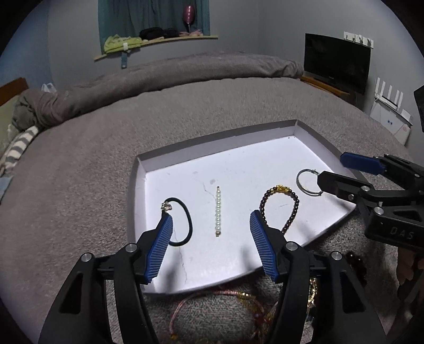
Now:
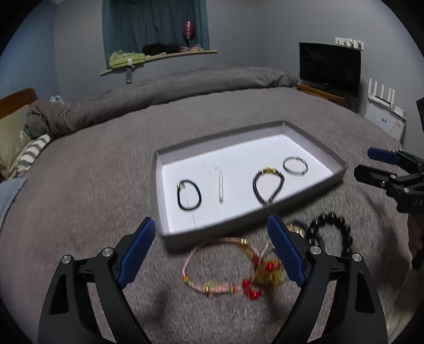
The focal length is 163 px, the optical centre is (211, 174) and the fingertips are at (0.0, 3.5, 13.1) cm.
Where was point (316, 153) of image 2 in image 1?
[333, 165]
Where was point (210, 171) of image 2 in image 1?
[204, 186]
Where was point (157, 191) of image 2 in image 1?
[136, 214]
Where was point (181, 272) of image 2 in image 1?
[168, 326]
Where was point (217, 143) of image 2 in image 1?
[215, 146]
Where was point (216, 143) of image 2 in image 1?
[214, 145]
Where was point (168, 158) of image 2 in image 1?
[152, 164]
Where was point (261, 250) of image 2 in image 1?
[266, 303]
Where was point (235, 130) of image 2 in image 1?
[238, 129]
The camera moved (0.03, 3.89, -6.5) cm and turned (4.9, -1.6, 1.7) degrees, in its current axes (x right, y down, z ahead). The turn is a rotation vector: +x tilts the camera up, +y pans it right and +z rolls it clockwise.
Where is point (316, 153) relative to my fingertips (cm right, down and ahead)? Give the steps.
Same point in image 1: (333, 165)
Lens distortion: too large to triangulate
Depth by eye: about 26.6 cm
Right of the camera: about 20.3 cm
Down from the camera: about -4.1 cm
Offset = (right, down, depth) - fingertips = (20.3, -4.1, 26.6) - (0.0, 3.5, 13.1) = (20.3, -7.6, 13.5) cm
Is that point where the fingertips would close? no
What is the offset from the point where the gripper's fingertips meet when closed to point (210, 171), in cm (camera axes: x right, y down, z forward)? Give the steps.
Same point in image 1: (204, 186)
Lens distortion: small
With the camera's turn undone = (204, 186) rotated by (-4.9, 1.6, -1.7) degrees = (209, 200)
Parallax in y = 200 - 171 = 29 px
Pixels from centre = 200 - 174 = 26 px
Depth = (focal length * move down - pixels from centre * move ahead) / parallax = (163 * 3.89 - 26 * (-6.5)) / 29 = (634.07 - (-169)) / 29 = 803.07 / 29 = 27.7 cm
Right of the camera = (x - centre x) * depth / focal length = (210 - 211) * 27.7 / 163 = -0.2 cm
Down from the camera = (y - centre y) * depth / focal length = (171 - 174) * 27.7 / 163 = -0.5 cm
Offset = (right, down, depth) - fingertips = (-0.2, -0.5, 27.7) - (0.0, 3.5, 13.1) = (-0.2, -4.0, 14.6) cm
Is that point where the fingertips would close? no
